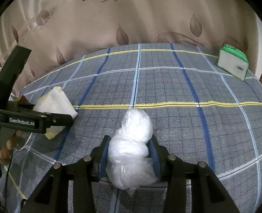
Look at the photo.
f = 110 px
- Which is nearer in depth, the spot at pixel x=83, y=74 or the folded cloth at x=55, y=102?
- The folded cloth at x=55, y=102 is in front.
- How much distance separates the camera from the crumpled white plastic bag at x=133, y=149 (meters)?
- Somewhere near 0.090 meters.
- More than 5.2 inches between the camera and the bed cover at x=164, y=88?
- yes
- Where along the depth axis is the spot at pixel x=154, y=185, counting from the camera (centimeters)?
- I'd estimate 8.4 centimeters.
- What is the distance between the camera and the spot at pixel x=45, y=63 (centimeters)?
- Depth: 37.9 centimeters.
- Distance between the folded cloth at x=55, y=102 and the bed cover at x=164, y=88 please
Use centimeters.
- About 19.6 centimeters apart.
